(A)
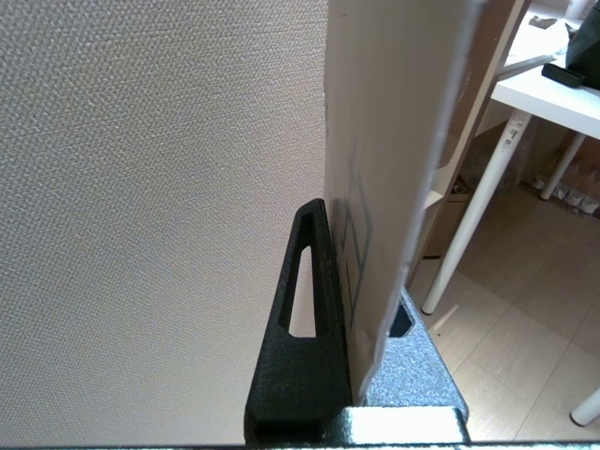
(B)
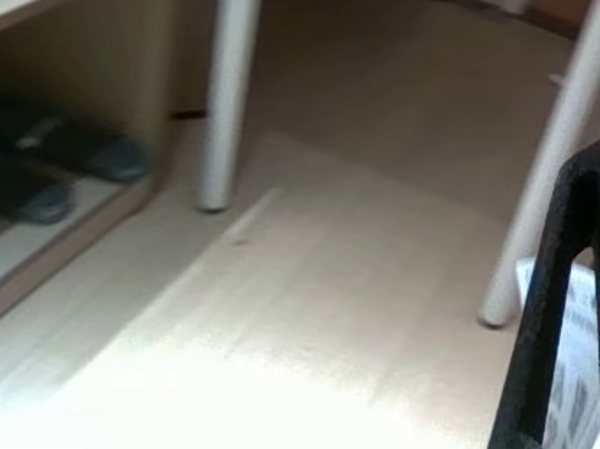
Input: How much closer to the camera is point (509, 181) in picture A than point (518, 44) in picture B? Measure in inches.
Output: 13.4
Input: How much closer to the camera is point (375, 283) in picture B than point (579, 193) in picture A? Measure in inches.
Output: 12.2
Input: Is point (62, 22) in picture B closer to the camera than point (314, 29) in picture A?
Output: no
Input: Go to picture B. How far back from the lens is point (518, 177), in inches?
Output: 67.7
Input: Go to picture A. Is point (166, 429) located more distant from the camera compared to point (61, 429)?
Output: yes
